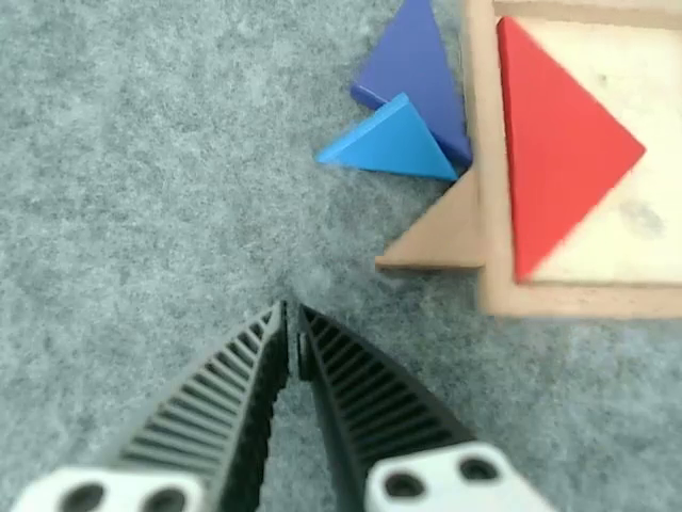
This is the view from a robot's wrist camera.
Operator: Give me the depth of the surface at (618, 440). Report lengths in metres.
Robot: ~0.148 metres
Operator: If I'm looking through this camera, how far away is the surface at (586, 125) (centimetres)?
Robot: ~16.2 centimetres
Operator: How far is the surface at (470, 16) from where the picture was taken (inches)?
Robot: ~6.6 inches
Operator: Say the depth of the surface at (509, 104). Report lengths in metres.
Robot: ~0.161 metres
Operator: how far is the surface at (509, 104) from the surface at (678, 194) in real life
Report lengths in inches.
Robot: ~2.6 inches
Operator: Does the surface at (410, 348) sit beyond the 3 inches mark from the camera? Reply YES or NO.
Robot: YES
